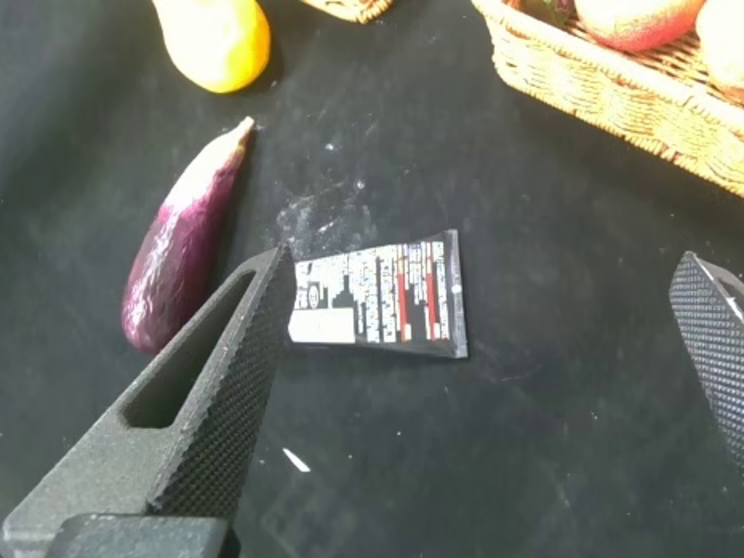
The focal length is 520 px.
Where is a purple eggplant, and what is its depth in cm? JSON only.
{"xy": [165, 290], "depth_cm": 33.1}
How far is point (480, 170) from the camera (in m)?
0.319
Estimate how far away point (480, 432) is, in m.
0.289
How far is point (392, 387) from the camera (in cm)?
31.0
